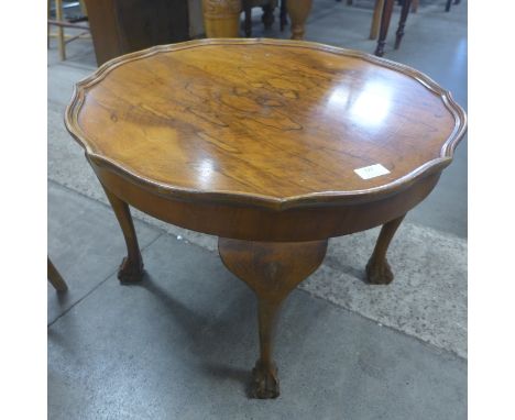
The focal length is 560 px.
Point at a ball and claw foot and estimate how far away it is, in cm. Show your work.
Pixel: (264, 382)
Edges: (260, 361), (266, 398)
Apparent size = √((266 − 260)² + (398 − 361)²) = 37 px
Physical size ≈ 7.5 cm
Distance from the camera = focal length × physical size / apparent size = 560 × 7.5 / 37 = 113.5 cm
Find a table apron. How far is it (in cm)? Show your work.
Pixel: (265, 217)
Edges: (100, 180), (417, 203)
Apparent size = √((417 − 100)² + (203 − 180)²) = 318 px
Physical size ≈ 48.8 cm
Distance from the camera = focal length × physical size / apparent size = 560 × 48.8 / 318 = 85.9 cm
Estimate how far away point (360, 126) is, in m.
0.996
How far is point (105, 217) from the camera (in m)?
1.576
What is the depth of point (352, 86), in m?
1.135
